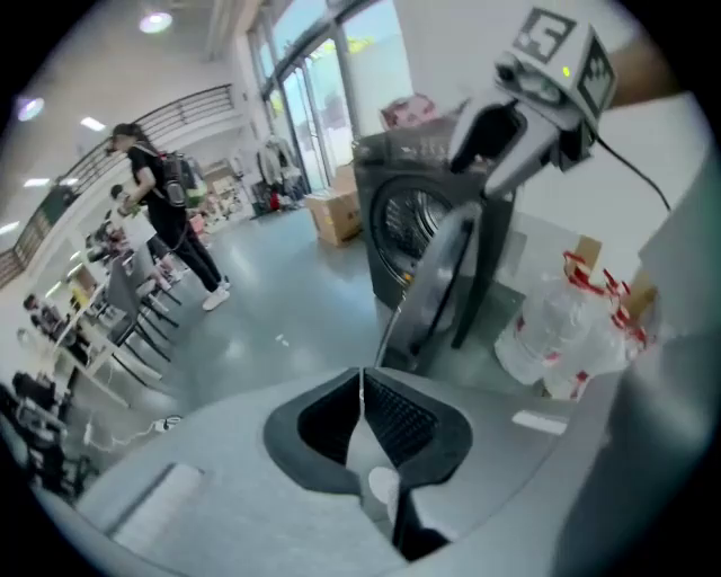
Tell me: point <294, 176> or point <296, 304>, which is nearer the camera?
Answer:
point <296, 304>
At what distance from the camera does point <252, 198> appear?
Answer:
3410 millimetres
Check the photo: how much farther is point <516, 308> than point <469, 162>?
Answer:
655 millimetres
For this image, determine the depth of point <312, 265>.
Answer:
1437 millimetres
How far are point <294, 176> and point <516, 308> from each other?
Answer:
3535 millimetres
